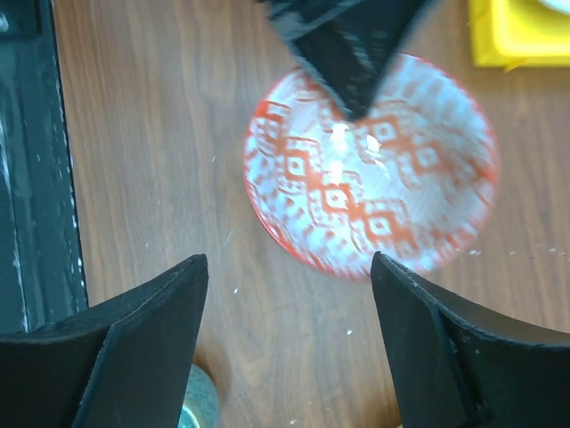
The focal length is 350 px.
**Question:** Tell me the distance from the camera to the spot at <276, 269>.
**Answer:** 40.2 centimetres.

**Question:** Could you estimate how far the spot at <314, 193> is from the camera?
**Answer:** 20.2 centimetres.

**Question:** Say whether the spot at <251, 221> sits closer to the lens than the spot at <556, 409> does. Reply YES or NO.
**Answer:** NO.

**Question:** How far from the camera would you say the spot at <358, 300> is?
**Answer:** 41.0 centimetres.

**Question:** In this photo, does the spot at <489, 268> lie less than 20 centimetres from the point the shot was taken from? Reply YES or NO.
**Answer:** NO.

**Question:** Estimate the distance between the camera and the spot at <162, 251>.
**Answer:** 39.1 centimetres.

